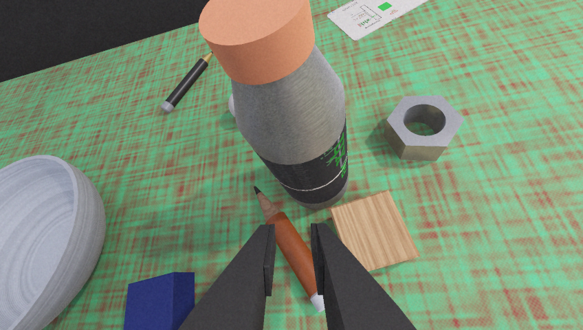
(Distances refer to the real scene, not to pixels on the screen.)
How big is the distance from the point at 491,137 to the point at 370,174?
0.081m

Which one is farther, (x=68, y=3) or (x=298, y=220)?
(x=68, y=3)

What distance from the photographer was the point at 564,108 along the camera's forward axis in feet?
0.492

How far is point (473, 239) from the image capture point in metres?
0.132

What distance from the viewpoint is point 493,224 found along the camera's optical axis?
0.133 metres

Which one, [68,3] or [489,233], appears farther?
[68,3]

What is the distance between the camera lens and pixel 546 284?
0.383 feet

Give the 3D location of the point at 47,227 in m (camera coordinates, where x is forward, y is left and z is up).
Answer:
(0.205, 0.217, -0.055)

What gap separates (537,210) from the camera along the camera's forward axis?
5.14 inches

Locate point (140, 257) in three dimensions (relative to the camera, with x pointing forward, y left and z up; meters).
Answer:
(0.177, 0.115, -0.071)

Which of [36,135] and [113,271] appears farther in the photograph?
[36,135]

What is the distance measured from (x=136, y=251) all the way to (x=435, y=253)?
0.209m

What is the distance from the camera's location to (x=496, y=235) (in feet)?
0.427

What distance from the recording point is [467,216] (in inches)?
5.40

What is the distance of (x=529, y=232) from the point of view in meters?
0.127

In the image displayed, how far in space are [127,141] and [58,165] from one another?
0.193 ft

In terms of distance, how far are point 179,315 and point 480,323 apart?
0.163 meters

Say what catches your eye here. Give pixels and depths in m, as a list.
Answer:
- nut (427, 115): 0.160 m
- marker (292, 248): 0.138 m
- block (374, 231): 0.124 m
- card (369, 15): 0.228 m
- bowl (42, 237): 0.202 m
- bottle (283, 93): 0.070 m
